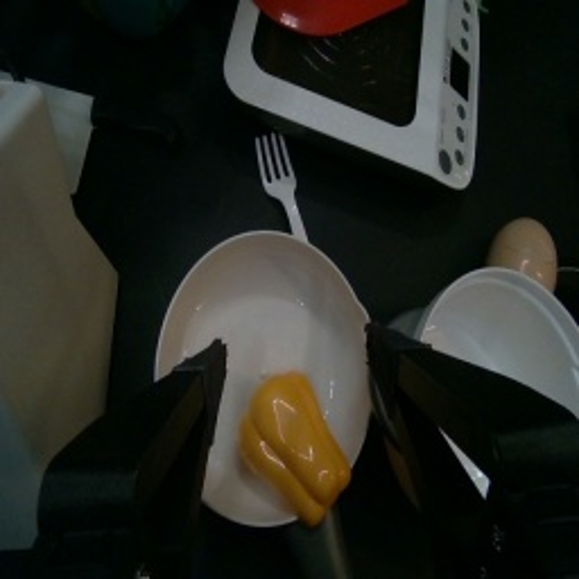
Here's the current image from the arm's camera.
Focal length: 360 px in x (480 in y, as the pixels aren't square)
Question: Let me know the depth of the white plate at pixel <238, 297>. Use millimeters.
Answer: 224 millimeters

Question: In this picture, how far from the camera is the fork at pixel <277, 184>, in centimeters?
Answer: 24.6 centimeters

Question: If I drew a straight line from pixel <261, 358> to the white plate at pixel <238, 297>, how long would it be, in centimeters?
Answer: 3.2 centimeters

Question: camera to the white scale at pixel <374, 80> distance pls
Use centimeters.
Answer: 23.9 centimeters

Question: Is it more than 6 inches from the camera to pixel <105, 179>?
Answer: yes

